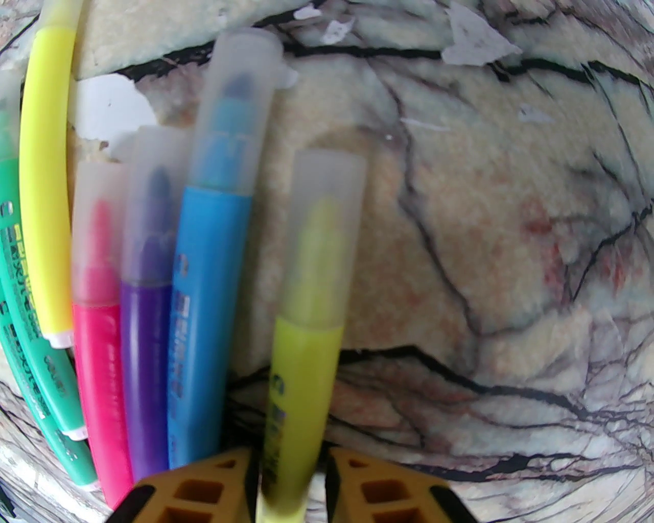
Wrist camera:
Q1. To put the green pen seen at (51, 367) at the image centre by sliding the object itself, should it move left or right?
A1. right

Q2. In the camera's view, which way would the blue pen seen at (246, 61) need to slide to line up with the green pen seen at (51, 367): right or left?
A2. left

